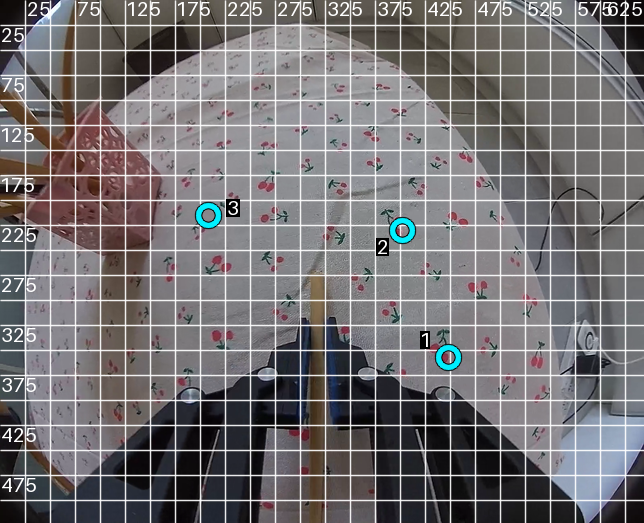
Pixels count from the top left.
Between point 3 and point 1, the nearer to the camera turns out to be point 1.
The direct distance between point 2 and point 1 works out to 3.1 inches.
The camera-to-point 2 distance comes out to 5.5 inches.
